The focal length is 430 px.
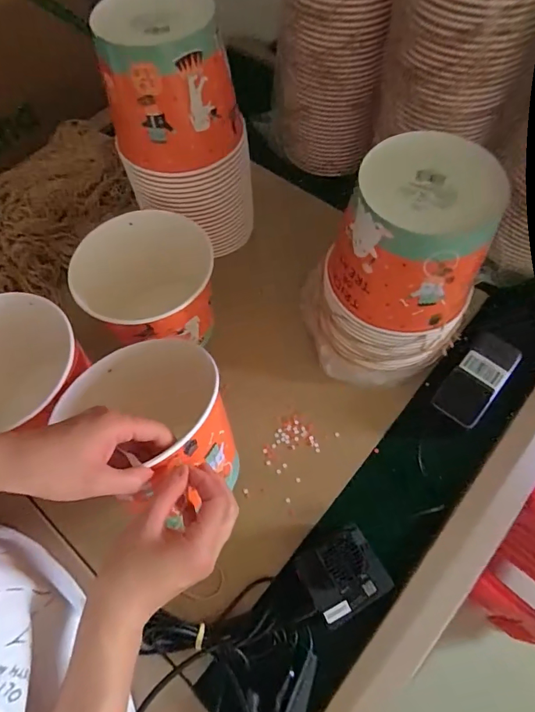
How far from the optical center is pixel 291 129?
71.0cm

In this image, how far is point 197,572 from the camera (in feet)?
1.00

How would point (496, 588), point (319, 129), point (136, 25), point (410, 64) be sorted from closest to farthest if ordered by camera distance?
point (136, 25), point (410, 64), point (319, 129), point (496, 588)

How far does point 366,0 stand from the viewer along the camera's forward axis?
19.87 inches

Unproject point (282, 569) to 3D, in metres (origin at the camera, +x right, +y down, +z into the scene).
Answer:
(0.016, 0.231, 0.464)

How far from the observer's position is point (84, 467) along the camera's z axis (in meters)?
0.30

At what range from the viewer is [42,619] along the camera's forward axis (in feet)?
1.04

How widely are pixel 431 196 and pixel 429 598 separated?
0.40 metres

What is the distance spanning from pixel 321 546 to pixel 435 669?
1.20 metres

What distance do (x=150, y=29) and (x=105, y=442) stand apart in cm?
41.8

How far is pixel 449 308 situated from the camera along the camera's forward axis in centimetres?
43.6

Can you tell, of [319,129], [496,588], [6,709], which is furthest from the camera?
[496,588]

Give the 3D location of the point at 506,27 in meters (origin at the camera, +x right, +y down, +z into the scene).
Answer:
(0.249, -0.343, 0.447)

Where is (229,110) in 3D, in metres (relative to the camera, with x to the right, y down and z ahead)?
(-0.043, -0.279, 0.487)

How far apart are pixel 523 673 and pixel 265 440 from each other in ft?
3.93

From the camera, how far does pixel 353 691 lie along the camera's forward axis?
409 mm

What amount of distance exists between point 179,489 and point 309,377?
0.891 ft

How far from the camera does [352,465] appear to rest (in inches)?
20.25

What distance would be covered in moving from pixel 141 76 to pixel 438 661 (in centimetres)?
160.5

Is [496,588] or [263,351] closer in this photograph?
[263,351]

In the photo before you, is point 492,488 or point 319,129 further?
point 319,129

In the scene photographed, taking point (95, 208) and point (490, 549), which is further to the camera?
point (95, 208)

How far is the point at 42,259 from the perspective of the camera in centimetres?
62.9
